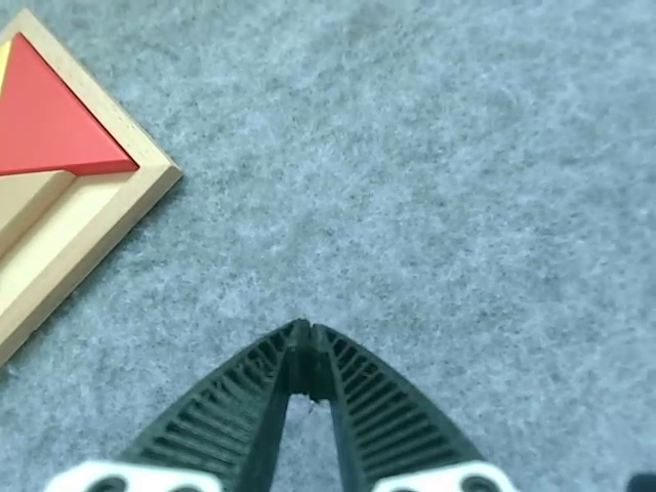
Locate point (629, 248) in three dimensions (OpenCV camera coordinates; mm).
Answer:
(83, 1, 133)

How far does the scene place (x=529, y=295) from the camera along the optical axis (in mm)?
137

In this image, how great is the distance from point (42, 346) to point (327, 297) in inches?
4.40

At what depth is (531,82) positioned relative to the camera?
15.1cm

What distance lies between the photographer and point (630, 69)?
144mm

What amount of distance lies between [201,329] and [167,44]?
12.1cm

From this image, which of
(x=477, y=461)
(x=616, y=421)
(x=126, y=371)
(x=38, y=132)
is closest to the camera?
(x=477, y=461)

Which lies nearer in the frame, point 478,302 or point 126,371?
point 478,302

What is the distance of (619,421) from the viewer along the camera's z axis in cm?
12.3

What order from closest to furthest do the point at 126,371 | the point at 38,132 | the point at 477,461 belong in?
the point at 477,461, the point at 126,371, the point at 38,132

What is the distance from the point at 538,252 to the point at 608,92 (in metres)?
0.055

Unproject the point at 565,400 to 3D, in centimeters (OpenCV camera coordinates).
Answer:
(6.2, 4.2, 12.8)

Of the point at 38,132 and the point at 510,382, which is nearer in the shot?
the point at 510,382

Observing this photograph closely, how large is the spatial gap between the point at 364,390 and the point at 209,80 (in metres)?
0.140

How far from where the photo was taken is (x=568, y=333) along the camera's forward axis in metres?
0.132

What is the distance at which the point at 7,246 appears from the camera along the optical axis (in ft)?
0.603

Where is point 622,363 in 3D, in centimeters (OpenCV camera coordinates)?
(7.7, 3.2, 12.7)

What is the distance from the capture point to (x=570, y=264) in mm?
136

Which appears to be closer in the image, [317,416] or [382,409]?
[382,409]

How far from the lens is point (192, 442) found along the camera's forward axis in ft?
0.276

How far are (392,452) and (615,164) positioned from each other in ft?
0.363

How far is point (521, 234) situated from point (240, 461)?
0.103 metres

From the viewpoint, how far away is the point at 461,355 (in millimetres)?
137
